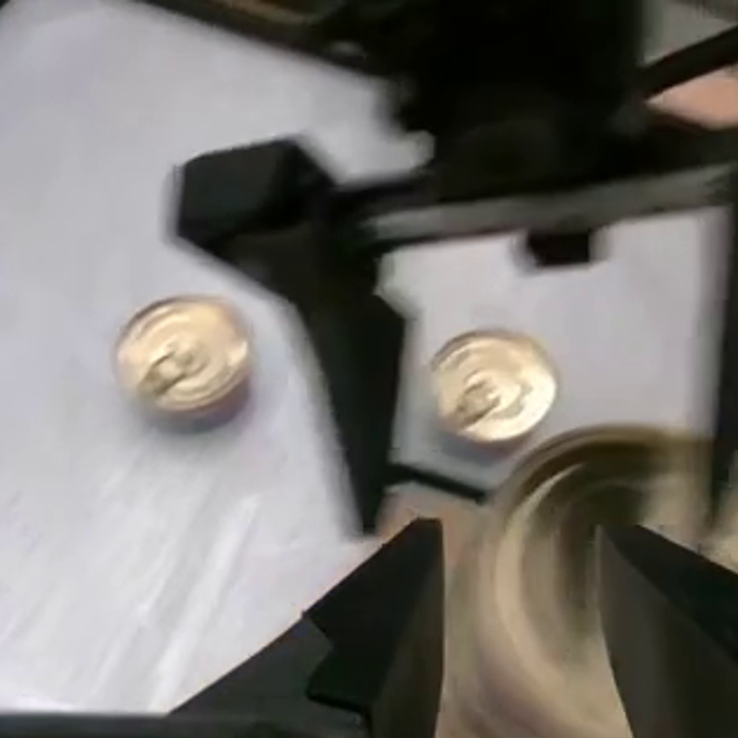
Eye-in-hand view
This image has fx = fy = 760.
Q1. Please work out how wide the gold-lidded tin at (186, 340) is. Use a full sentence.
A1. The estimated width of the gold-lidded tin at (186, 340) is 3.3 inches.

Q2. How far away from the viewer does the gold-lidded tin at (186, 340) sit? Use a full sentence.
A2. Along the camera's viewing axis, the gold-lidded tin at (186, 340) is 19.7 inches out.

